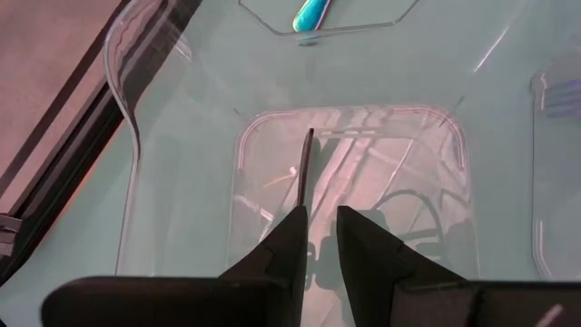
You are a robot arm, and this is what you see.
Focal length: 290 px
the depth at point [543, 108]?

approximately 16.8 cm

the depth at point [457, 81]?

approximately 18.2 cm

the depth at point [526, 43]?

approximately 17.9 cm

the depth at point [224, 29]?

approximately 22.7 cm

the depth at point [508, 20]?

approximately 18.4 cm

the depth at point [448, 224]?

approximately 16.6 cm

